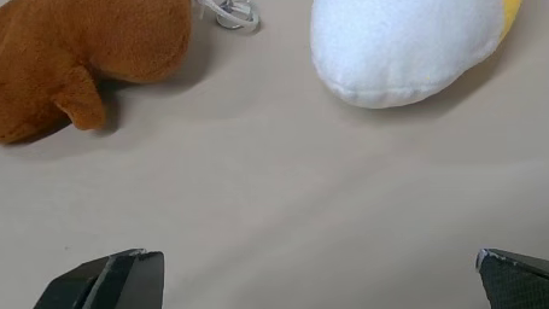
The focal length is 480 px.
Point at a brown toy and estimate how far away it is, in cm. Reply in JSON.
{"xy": [76, 38], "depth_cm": 18.1}
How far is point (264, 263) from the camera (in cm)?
15.8
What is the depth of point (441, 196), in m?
0.16
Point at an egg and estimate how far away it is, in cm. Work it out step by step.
Location: (414, 11)
Edge pixels: (310, 16), (515, 16)
Size in pixels = 515 - 310 = 205 px
True size ≈ 6.8 cm
Distance from the camera = focal length * true size / size in pixels = 480 * 6.8 / 205 = 15.9 cm
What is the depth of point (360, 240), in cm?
15.6
